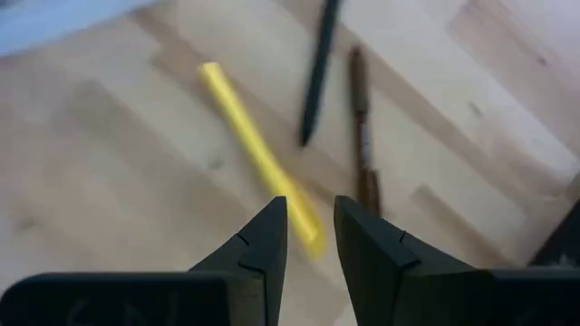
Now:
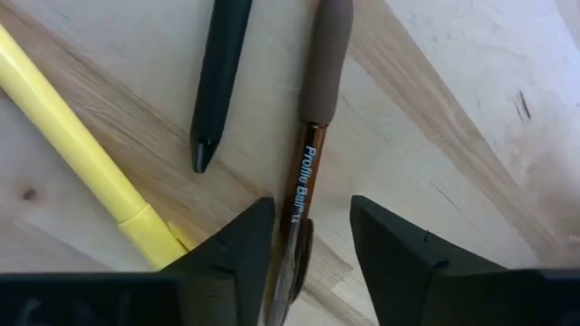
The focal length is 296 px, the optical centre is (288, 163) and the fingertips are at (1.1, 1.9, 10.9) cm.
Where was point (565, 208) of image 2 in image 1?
[529, 175]
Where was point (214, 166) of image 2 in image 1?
[311, 146]
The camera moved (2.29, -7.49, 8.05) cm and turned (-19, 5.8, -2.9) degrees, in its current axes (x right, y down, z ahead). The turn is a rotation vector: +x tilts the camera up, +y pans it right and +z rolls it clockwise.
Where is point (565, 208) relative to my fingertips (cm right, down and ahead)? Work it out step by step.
In image 1: (529, 175)
Lens distortion: small
With the camera's turn undone = (529, 175) rotated by (19, -5.8, 2.9) degrees = (491, 88)
Shift in y = 88 - 208 = -120 px
Pixels from centre = 88 - 163 = -75 px
Depth = (focal length * move down - pixels from centre * move ahead) / shift = (296 * (-7.49) - (-75) * 8.05) / (-120) = (-2217.04 - (-603.75)) / (-120) = -1613.29 / (-120) = 13.4 cm
Right of the camera ≈ 12.7 cm
Down from the camera ≈ 2.1 cm
Offset = (right, down, depth) - fingertips = (12.7, 2.1, 13.4) - (1.1, 1.9, 10.9) = (11.6, 0.2, 2.5) cm
Would closing now pinch that exact spot? no
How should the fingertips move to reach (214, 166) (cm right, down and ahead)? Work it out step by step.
In image 1: (311, 146)
Lens distortion: small
With the camera's turn undone = (311, 146) rotated by (19, -5.8, 2.9) degrees = (285, 42)
Shift in y = 42 - 166 = -124 px
Pixels from centre = 42 - 163 = -121 px
Depth = (focal length * move down - pixels from centre * move ahead) / shift = (296 * (-7.49) - (-121) * 8.05) / (-124) = (-2217.04 - (-974.05)) / (-124) = -1242.99 / (-124) = 10.0 cm
Right of the camera = (x - centre x) * depth / focal length = (214 - 288) * 10.0 / 296 = -2.5 cm
Down from the camera = (y - centre y) * depth / focal length = (166 - 163) * 10.0 / 296 = 0.1 cm
Offset = (right, down, depth) - fingertips = (-2.5, 0.1, 10.0) - (1.1, 1.9, 10.9) = (-3.6, -1.8, -0.9) cm
Would closing now pinch that exact spot? no
